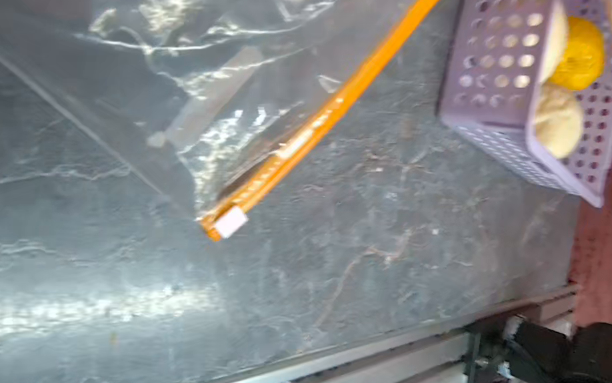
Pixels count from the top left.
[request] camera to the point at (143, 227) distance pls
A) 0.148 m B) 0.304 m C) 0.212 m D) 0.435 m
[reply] C) 0.212 m
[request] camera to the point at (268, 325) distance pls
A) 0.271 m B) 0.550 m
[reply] A) 0.271 m
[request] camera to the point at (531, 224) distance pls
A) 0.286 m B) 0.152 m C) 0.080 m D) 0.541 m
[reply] D) 0.541 m
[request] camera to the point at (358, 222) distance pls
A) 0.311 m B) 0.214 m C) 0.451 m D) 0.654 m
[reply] A) 0.311 m
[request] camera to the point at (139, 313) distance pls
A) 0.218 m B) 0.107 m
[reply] A) 0.218 m
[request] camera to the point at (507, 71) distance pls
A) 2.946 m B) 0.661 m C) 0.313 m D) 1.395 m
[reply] C) 0.313 m
